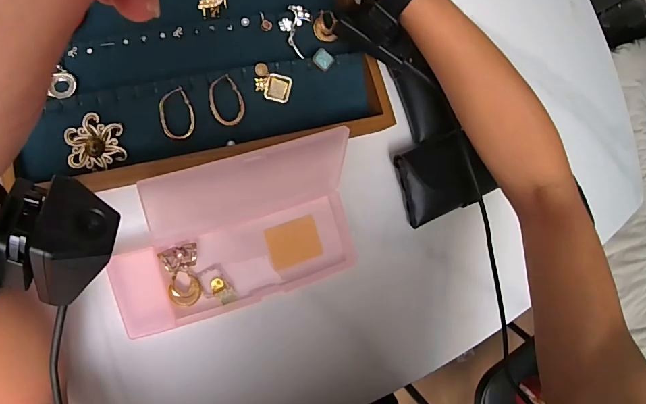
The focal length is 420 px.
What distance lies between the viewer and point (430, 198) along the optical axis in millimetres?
420

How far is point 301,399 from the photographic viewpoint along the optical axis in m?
0.372

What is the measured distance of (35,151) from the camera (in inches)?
10.87

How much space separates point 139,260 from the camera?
1.002 ft

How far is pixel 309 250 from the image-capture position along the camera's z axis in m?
0.458

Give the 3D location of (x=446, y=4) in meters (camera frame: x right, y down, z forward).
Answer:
(0.113, -0.159, 0.315)

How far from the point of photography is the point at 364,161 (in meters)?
0.412

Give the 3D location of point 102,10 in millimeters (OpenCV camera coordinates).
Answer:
(-187, -166, 295)

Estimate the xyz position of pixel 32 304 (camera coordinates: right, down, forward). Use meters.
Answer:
(-0.139, 0.057, 0.166)

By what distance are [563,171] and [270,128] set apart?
0.873ft

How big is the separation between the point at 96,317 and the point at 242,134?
206 millimetres

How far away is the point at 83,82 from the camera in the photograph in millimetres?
292

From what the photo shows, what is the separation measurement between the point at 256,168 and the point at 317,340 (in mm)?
173

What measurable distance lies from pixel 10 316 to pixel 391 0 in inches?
13.19

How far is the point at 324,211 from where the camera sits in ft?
1.291

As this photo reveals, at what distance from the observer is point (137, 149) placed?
31.4cm
